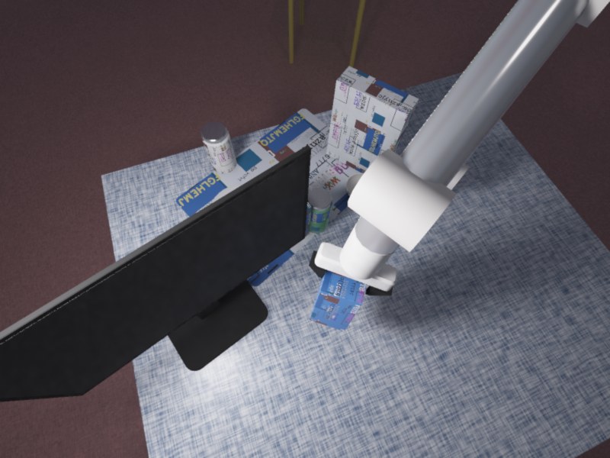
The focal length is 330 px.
**Question:** I'd like to know which is nearer the camera: the box seen at (337, 301) or the jar seen at (319, 209).
A. the jar B. the box
**Answer:** B

**Question:** For my depth test, please say which of the surface at (489, 331) and the monitor seen at (163, 292) is the farther object.
A. the monitor seen at (163, 292) B. the surface at (489, 331)
**Answer:** B

**Question:** Between the surface at (121, 372) and the surface at (167, 200), what's closest to the camera?
A. the surface at (167, 200) B. the surface at (121, 372)
**Answer:** A

**Question:** how far away is the surface at (409, 24) from the camera in this shot
A. 1522 millimeters B. 2284 millimeters
**Answer:** B

**Question:** Verify: the surface at (392, 127) has smaller depth from the camera than the surface at (438, 43).
A. Yes B. No
**Answer:** A

